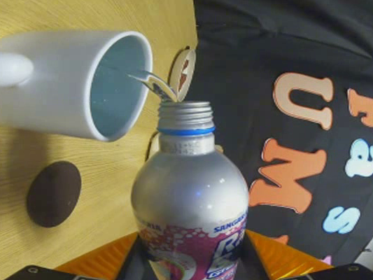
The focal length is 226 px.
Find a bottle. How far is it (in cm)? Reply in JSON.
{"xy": [190, 208], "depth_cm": 10.1}
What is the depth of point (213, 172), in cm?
10.9
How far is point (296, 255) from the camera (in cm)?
9.8
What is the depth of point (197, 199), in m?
0.102
